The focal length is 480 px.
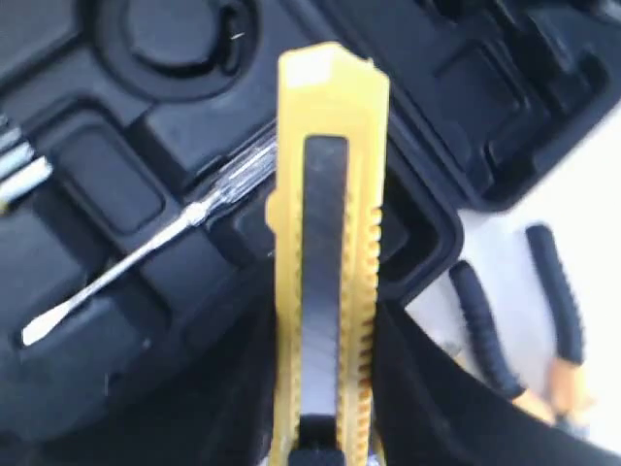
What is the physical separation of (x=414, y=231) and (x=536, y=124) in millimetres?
77

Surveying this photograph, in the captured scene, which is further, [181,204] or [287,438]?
[181,204]

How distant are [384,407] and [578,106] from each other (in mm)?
179

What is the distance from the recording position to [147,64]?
0.588 feet

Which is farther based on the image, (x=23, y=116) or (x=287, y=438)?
(x=23, y=116)

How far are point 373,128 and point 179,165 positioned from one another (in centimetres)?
9.8

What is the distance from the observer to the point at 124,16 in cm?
18.0

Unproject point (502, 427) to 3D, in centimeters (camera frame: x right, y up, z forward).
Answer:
(2.6, -2.8, 6.4)

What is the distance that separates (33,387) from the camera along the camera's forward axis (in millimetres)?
165

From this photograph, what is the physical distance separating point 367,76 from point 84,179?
127 mm

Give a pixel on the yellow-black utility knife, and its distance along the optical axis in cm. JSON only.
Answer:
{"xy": [330, 194], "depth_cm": 10.6}

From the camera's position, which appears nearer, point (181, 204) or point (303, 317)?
point (303, 317)

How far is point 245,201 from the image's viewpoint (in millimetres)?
184

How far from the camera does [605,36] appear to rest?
21.2 cm

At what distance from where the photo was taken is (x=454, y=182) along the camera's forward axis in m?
0.20

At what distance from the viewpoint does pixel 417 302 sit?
22.6cm

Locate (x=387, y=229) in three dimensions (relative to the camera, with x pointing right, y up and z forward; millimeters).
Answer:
(34, -7, 208)

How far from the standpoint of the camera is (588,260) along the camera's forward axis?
0.822 ft
